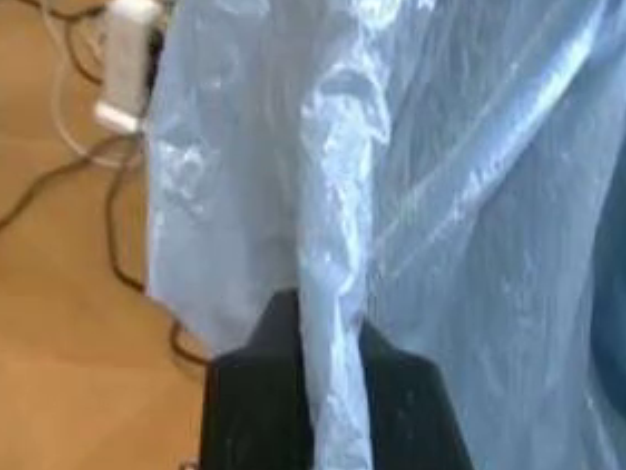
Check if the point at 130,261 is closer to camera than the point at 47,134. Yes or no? Yes.
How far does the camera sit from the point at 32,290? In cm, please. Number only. 91
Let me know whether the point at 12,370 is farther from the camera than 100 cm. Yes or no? No.
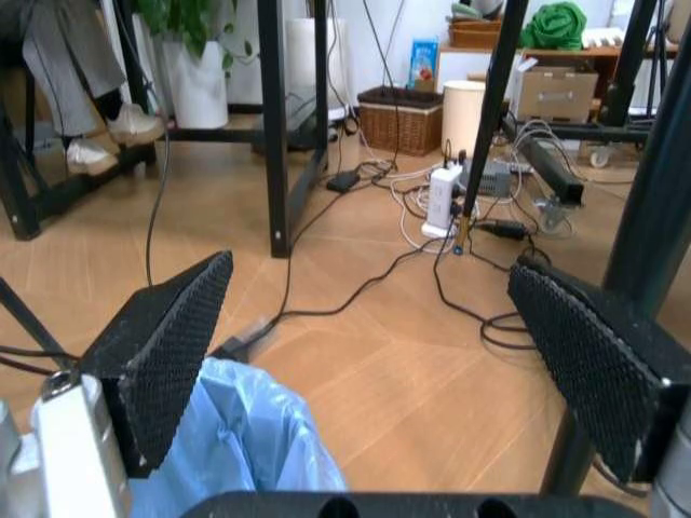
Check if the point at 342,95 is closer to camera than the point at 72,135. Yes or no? No.
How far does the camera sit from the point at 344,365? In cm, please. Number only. 72
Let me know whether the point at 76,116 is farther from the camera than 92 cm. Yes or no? Yes.
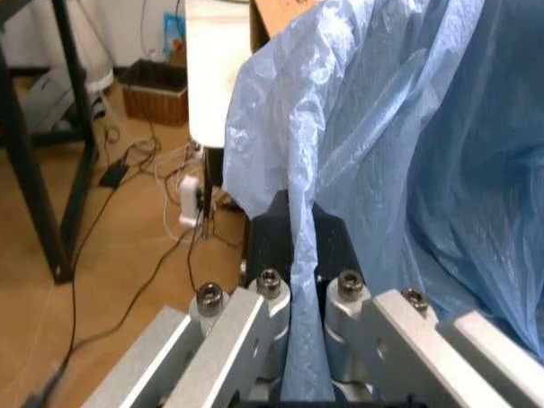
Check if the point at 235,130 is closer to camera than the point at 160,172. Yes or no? Yes.
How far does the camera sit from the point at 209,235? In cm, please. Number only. 130
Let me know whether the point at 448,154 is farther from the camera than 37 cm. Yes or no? No.
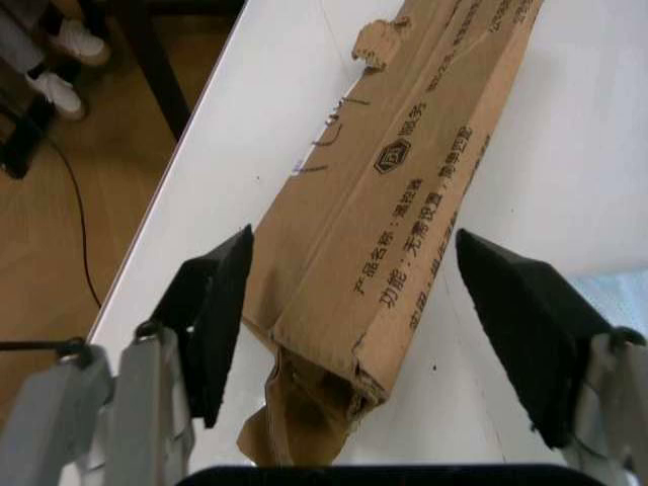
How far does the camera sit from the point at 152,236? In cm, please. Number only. 18
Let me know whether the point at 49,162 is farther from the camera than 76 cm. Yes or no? Yes.
